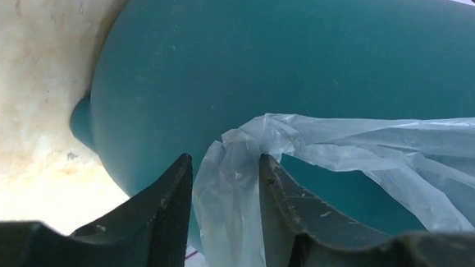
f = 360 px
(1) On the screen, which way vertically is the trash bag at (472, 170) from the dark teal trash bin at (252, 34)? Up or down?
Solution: down
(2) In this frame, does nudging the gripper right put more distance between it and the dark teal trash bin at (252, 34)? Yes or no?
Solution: No.
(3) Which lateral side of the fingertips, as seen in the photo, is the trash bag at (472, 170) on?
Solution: right
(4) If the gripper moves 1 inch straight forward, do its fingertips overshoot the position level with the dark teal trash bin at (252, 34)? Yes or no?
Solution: No.
